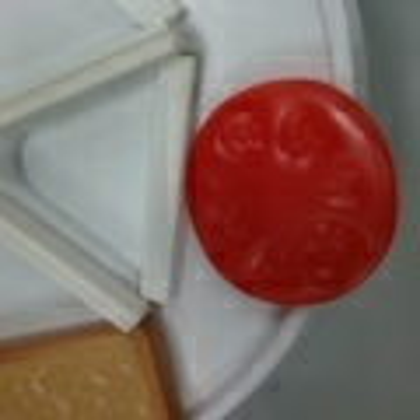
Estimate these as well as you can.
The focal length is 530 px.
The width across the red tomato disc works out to 2.5 inches.
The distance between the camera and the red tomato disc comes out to 6.1 inches.
